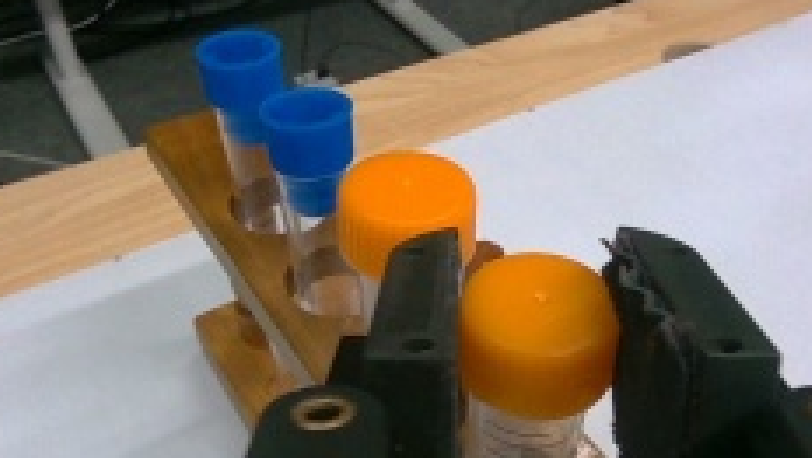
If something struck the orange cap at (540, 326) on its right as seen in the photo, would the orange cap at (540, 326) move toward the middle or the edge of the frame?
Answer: The middle.
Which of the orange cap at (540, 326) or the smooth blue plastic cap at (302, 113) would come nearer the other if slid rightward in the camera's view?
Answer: The smooth blue plastic cap.
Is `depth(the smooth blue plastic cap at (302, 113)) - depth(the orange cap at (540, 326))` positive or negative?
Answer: Positive.
